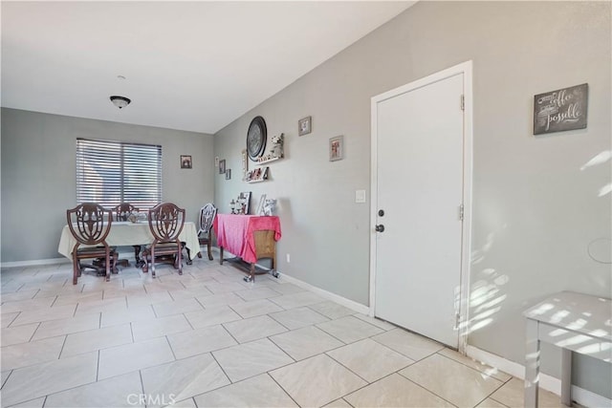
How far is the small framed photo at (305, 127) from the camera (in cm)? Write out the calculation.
Opposite edges: (305, 116), (304, 135)
True span ≈ 22.5 cm
Span in pixels = √((305 - 304)² + (135 - 116)²) = 19 px
Focal length ≈ 290 px
Depth = focal length × true span / span in pixels = 290 × 22.5 / 19 = 343.4 cm
